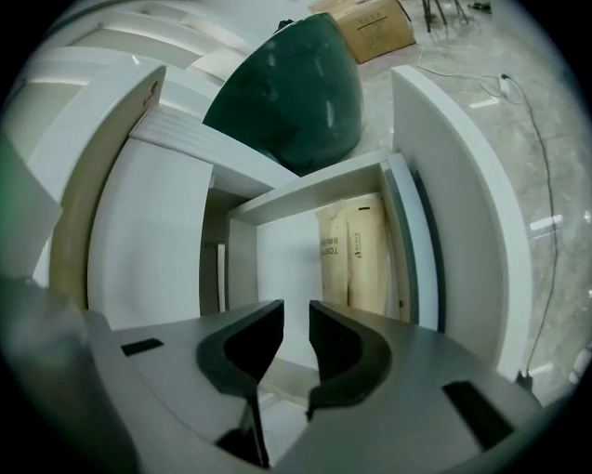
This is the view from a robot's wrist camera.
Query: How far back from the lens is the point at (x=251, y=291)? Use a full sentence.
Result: From the viewpoint of this photo, the point at (x=251, y=291) is 222 mm away.
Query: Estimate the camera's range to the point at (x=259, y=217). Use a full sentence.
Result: From the viewpoint of this photo, the point at (x=259, y=217) is 217 mm away.
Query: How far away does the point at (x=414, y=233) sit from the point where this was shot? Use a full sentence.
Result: The point at (x=414, y=233) sits 71 mm from the camera.
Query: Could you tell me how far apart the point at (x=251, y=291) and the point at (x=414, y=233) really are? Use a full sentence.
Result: The real-world distance between the point at (x=251, y=291) and the point at (x=414, y=233) is approximately 230 mm.
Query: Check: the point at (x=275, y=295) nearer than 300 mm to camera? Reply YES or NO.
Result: YES
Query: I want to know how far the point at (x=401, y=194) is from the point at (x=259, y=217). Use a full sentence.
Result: The vector from the point at (x=401, y=194) to the point at (x=259, y=217) has a length of 188 mm.
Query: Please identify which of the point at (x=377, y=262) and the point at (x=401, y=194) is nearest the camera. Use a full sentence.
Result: In the depth comparison of the point at (x=377, y=262) and the point at (x=401, y=194), the closer one is the point at (x=401, y=194).
